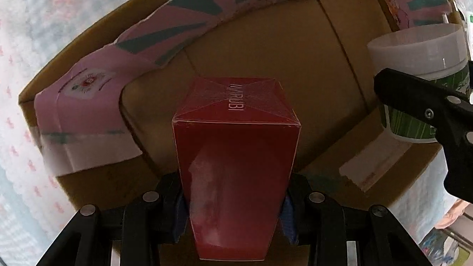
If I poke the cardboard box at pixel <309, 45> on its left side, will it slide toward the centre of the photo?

No.

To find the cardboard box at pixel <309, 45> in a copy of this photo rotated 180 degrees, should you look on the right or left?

Left.

